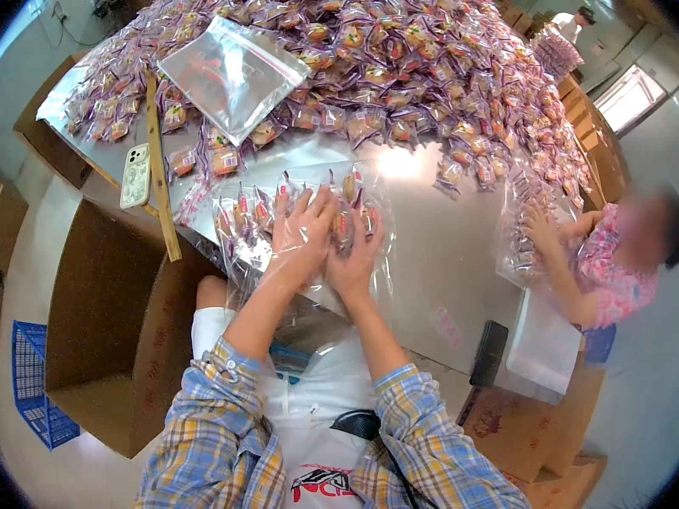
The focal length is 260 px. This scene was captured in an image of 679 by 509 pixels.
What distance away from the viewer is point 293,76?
0.432 meters

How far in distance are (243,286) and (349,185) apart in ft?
0.868

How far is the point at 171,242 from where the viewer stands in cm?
42.1

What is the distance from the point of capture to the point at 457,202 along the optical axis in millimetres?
614

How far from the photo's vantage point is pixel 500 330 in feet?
1.741

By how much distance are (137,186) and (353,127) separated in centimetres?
50.5

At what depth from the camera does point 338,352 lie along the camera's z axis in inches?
22.55

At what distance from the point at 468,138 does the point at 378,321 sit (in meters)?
0.552

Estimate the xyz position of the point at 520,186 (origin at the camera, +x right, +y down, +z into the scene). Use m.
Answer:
(0.561, -0.209, 0.646)

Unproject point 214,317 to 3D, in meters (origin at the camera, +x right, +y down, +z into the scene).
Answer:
(-0.252, 0.129, 0.474)

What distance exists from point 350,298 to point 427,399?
206mm

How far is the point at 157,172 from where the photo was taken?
0.435 meters

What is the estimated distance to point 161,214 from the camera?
424 mm

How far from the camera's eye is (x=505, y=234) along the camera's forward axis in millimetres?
625

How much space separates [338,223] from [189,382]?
341 mm

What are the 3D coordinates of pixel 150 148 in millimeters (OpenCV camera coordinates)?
(-433, -241, 444)

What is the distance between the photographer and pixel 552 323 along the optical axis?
21.10 inches
